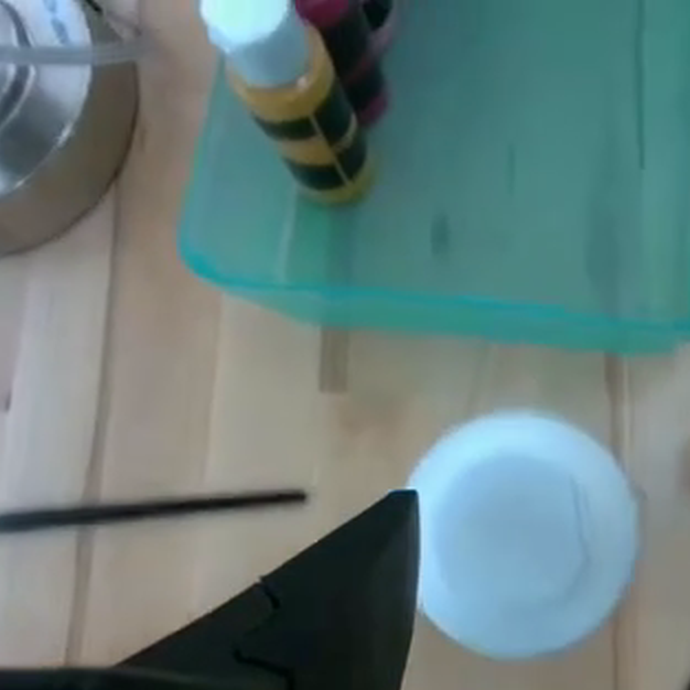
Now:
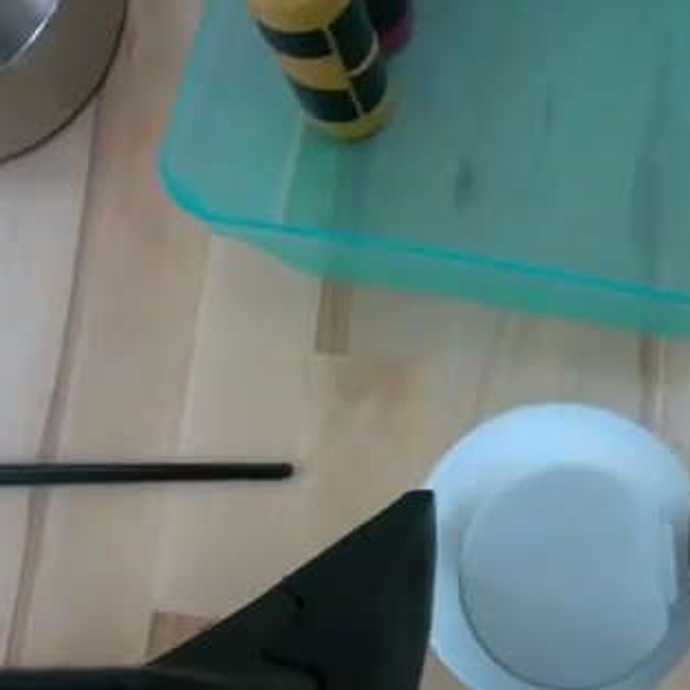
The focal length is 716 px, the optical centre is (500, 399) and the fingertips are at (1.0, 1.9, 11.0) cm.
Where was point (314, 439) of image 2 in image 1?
[323, 468]
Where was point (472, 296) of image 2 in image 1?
[454, 333]
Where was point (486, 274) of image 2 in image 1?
[461, 314]
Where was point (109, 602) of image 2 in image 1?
[152, 623]
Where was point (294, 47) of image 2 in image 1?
[285, 132]
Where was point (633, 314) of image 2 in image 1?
[594, 338]
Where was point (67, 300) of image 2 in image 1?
[100, 362]
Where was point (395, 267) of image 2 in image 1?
[383, 314]
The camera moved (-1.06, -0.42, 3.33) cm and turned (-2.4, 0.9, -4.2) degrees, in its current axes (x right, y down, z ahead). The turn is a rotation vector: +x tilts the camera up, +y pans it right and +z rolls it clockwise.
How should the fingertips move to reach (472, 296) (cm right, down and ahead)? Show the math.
Same point in image 1: (454, 333)
Lens distortion: small
Corrected for the turn = (454, 333) rotated by (2.4, -0.9, 4.2) degrees = (449, 299)
Shift in x = 449 - 472 = -23 px
Pixels from centre = 449 - 500 = -51 px
Depth = (focal length × move right - pixels from centre × move ahead) / shift = (716 × (-1.06) - (-51) × 3.33) / (-23) = (-758.96 - (-169.83)) / (-23) = -589.13 / (-23) = 25.6 cm
Right of the camera = (x - centre x) × depth / focal length = (472 - 500) × 25.6 / 716 = -1.0 cm
Down from the camera = (y - centre y) × depth / focal length = (296 - 399) × 25.6 / 716 = -3.7 cm
Offset = (right, down, depth) - fingertips = (-1.0, -3.7, 25.6) - (1.0, 1.9, 11.0) = (-2.0, -5.6, 14.6) cm
Between the fingers? no
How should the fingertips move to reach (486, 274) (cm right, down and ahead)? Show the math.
Same point in image 1: (461, 314)
Lens distortion: small
Corrected for the turn = (461, 314) rotated by (2.4, -0.9, 4.2) degrees = (457, 280)
Shift in x = 457 - 486 = -29 px
Pixels from centre = 457 - 500 = -43 px
Depth = (focal length × move right - pixels from centre × move ahead) / shift = (716 × (-1.06) - (-43) × 3.33) / (-29) = (-758.96 - (-143.19)) / (-29) = -615.77 / (-29) = 21.2 cm
Right of the camera = (x - centre x) × depth / focal length = (486 - 500) × 21.2 / 716 = -0.4 cm
Down from the camera = (y - centre y) × depth / focal length = (274 - 399) × 21.2 / 716 = -3.7 cm
Offset = (right, down, depth) - fingertips = (-0.4, -3.7, 21.2) - (1.0, 1.9, 11.0) = (-1.4, -5.6, 10.2) cm
Between the fingers? no
